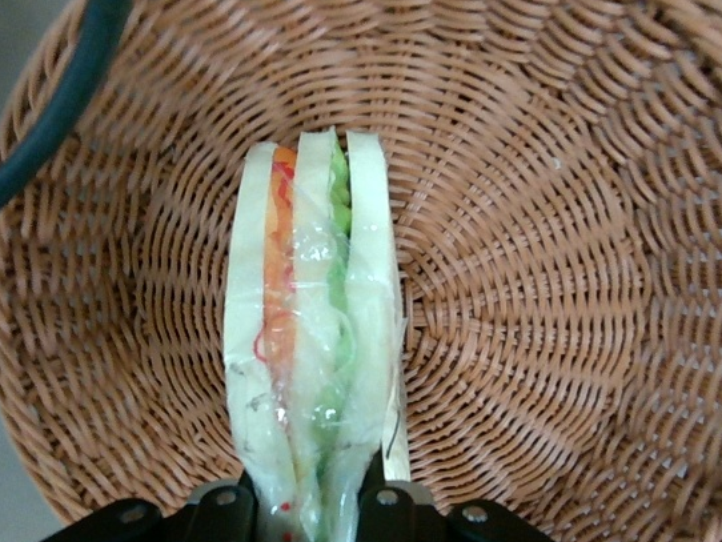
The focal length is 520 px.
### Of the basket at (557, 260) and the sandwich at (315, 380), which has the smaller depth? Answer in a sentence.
Of the basket at (557, 260) and the sandwich at (315, 380), nearest the camera position is the sandwich.

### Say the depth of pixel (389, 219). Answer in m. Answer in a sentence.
Pixel (389, 219) appears at a camera distance of 0.155 metres.

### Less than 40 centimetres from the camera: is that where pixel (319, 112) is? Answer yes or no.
yes

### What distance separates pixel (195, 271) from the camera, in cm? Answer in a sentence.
The estimated depth of pixel (195, 271) from the camera is 22.1 centimetres.

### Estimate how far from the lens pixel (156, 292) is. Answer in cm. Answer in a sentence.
Pixel (156, 292) has a depth from the camera of 22.6 centimetres.

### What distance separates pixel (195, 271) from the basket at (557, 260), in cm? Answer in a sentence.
A string stretched from pixel (195, 271) to the basket at (557, 260) would measure 14.9 centimetres.

